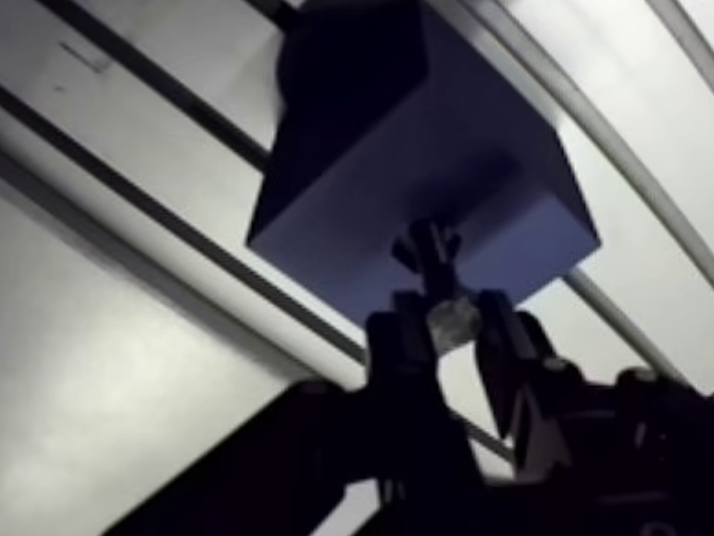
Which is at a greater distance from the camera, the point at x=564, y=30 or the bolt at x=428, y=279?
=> The point at x=564, y=30.
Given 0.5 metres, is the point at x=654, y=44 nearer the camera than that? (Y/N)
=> Y.
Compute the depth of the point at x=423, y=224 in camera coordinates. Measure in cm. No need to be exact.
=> 20 centimetres.
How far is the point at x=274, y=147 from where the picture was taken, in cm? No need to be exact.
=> 23 centimetres.
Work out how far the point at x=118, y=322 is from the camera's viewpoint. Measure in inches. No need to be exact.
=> 12 inches.
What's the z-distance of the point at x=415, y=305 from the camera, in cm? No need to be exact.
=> 17 centimetres.
